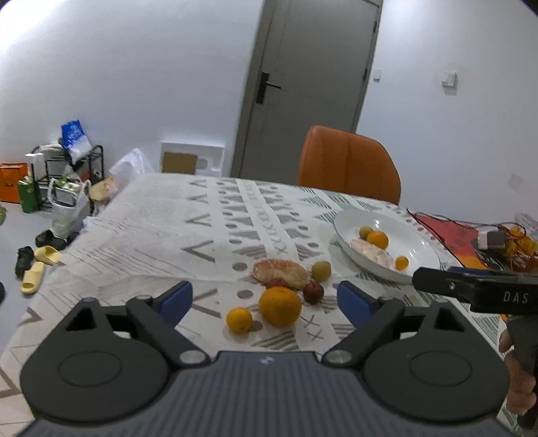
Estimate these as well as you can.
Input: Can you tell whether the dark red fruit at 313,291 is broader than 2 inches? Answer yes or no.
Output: no
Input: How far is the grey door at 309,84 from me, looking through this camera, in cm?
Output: Maybe 156.5 centimetres.
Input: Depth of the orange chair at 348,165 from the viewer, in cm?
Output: It's roughly 90.8 centimetres from the lens.
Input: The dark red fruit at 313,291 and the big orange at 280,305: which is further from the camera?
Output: The dark red fruit is the more distant one.
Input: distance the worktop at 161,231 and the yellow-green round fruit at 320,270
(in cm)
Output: It's about 22.8 centimetres.
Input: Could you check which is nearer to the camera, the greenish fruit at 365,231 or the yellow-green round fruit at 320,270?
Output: Should be the yellow-green round fruit.
